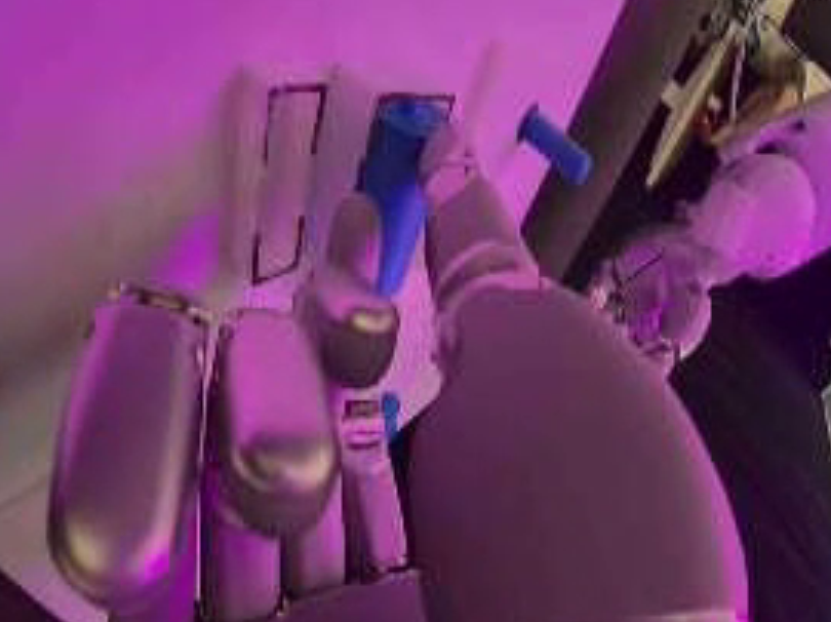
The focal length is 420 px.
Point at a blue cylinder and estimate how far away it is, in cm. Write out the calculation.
Location: (570, 161)
Opposite edges: (525, 119), (586, 175)
Size in pixels = √((586 - 525)² + (175 - 119)²) = 83 px
Physical size ≈ 4.2 cm
Depth = focal length × physical size / size in pixels = 420 × 4.2 / 83 = 21.3 cm
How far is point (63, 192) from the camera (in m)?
0.08
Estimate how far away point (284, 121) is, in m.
0.10
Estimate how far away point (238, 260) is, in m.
0.13
